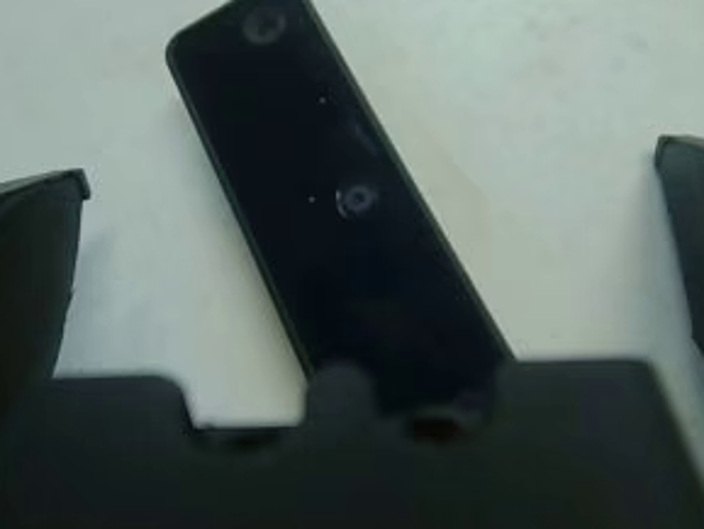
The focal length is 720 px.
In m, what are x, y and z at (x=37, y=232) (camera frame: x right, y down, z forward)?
(-0.045, -0.005, 0.104)

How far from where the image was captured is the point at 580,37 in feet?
0.405

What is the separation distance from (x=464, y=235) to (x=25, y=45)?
10.6cm

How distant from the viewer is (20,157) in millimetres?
149

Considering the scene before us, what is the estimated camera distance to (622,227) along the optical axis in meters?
0.115

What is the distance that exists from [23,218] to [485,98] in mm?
77

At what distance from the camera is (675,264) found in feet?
0.365

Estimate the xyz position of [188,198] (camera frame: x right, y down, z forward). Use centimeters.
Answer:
(-3.1, -1.3, 13.7)

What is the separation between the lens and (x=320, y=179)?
114 millimetres

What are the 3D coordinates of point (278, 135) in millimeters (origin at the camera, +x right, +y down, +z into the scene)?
(-12, -21, 118)

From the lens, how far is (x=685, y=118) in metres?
0.116

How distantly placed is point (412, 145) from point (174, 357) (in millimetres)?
57

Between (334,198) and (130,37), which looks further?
(130,37)

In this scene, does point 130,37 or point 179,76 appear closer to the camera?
point 179,76

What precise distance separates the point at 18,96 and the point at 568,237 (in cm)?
11.7

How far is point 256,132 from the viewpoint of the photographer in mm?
119

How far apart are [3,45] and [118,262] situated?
0.062 m

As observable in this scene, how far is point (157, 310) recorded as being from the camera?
133 mm

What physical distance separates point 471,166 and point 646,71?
0.109 ft

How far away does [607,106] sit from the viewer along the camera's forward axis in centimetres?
12.0
